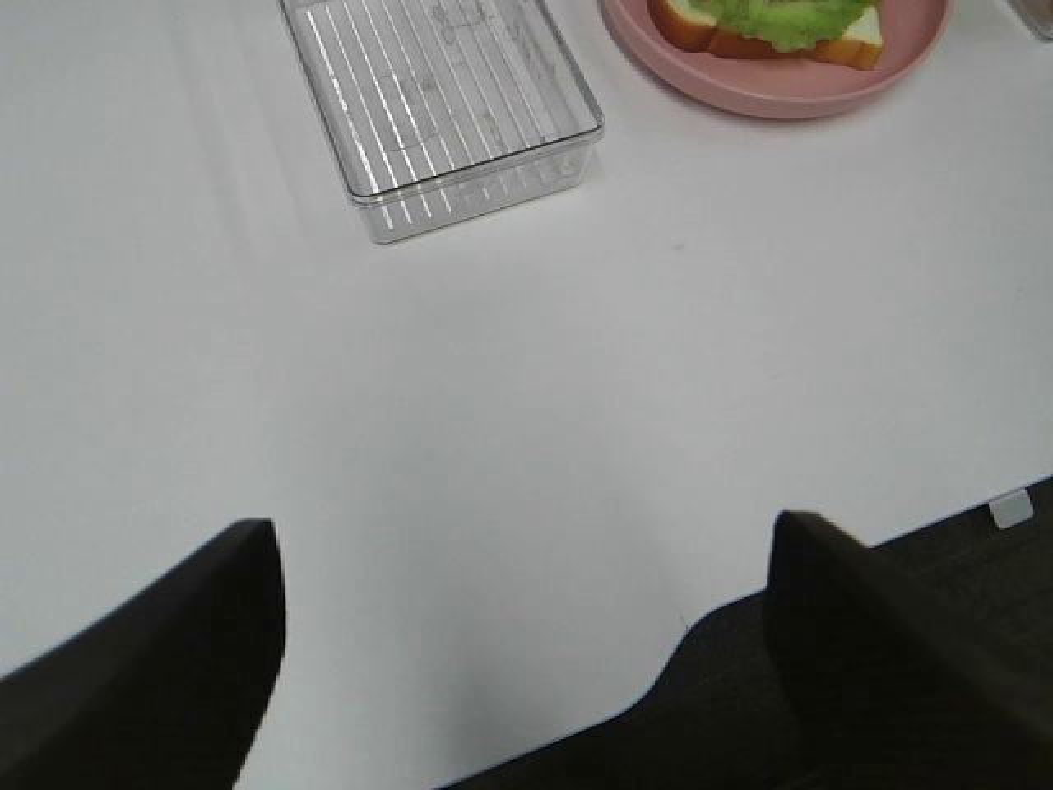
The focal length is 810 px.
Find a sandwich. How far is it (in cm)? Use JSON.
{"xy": [831, 32], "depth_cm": 46.3}
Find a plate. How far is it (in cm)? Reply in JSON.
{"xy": [762, 89], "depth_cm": 47.1}
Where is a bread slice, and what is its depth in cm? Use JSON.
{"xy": [688, 28], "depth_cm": 46.8}
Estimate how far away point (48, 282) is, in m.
0.409
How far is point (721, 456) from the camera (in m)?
0.387
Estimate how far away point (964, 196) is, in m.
0.455
